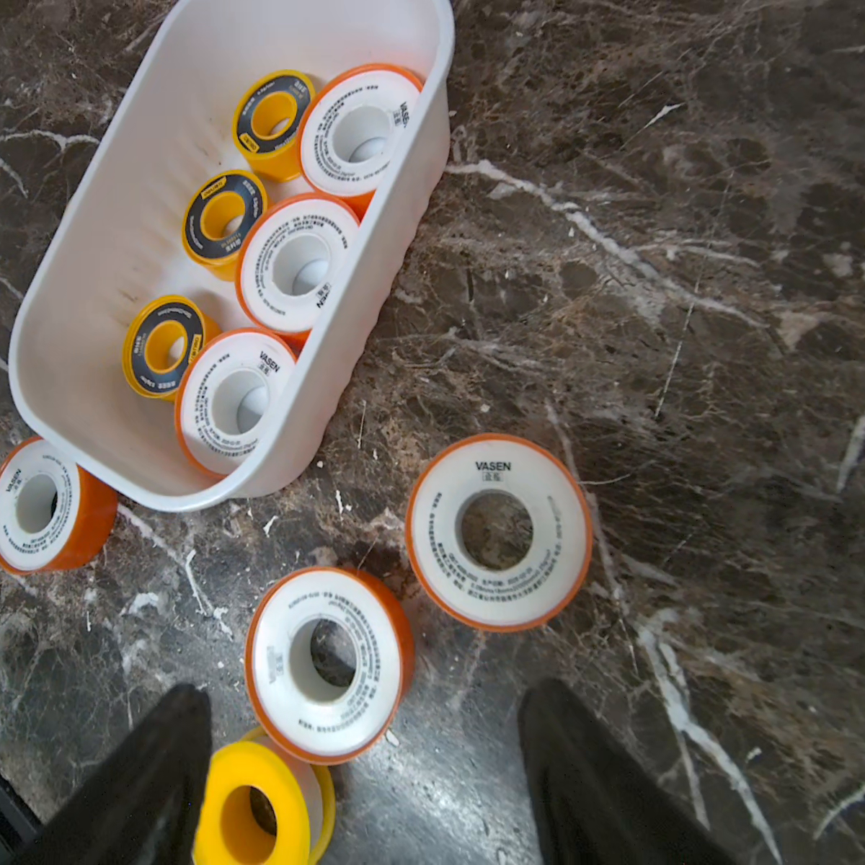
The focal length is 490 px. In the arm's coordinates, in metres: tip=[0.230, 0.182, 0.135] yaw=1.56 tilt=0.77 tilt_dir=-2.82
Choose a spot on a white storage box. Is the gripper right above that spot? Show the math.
White storage box: pixel (114, 262)
Where the gripper would land: (452, 628)
Error right in the picture: about -0.176 m
Error up in the picture: about 0.175 m
Picture right, in the arm's axes = (cos(yaw), sin(yaw)) = (cos(1.56), sin(1.56)) = (0.011, 1.000)
Picture up, in the arm's axes = (-sin(yaw), cos(yaw)) = (-1.000, 0.011)
Move = error right * picture right + error up * picture up = -0.176 * (0.011, 1.000) + 0.175 * (-1.000, 0.011) = (-0.177, -0.174) m
Target = tip + move = (0.230, 0.182) + (-0.177, -0.174) = (0.053, 0.008) m
Length of the move = sqrt((-0.177)^2 + (-0.174)^2) = 0.248 m
Lined up (within 0.02 m)? 0.248 >= 0.02, so no
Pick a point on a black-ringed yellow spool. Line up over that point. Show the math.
Black-ringed yellow spool: pixel (268, 118)
Where the gripper would land: (452, 628)
Error right in the picture: about -0.094 m
Error up in the picture: about 0.257 m
Picture right, in the arm's axes = (cos(yaw), sin(yaw)) = (cos(1.56), sin(1.56)) = (0.011, 1.000)
Picture up, in the arm's axes = (-sin(yaw), cos(yaw)) = (-1.000, 0.011)
Move = error right * picture right + error up * picture up = -0.094 * (0.011, 1.000) + 0.257 * (-1.000, 0.011) = (-0.258, -0.091) m
Target = tip + move = (0.230, 0.182) + (-0.258, -0.091) = (-0.028, 0.091) m
Length of the move = sqrt((-0.258)^2 + (-0.091)^2) = 0.274 m
Lined up before the move (within 0.02 m)? 0.274 >= 0.02, so no
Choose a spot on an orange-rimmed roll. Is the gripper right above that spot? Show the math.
Orange-rimmed roll: pixel (52, 509)
Where the gripper would land: (452, 628)
Error right in the picture: about -0.234 m
Error up in the picture: about 0.051 m
Picture right, in the arm's axes = (cos(yaw), sin(yaw)) = (cos(1.56), sin(1.56)) = (0.011, 1.000)
Picture up, in the arm's axes = (-sin(yaw), cos(yaw)) = (-1.000, 0.011)
Move = error right * picture right + error up * picture up = -0.234 * (0.011, 1.000) + 0.051 * (-1.000, 0.011) = (-0.054, -0.233) m
Target = tip + move = (0.230, 0.182) + (-0.054, -0.233) = (0.176, -0.051) m
Length of the move = sqrt((-0.054)^2 + (-0.233)^2) = 0.239 m
Lined up (within 0.02 m)? 0.239 >= 0.02, so no
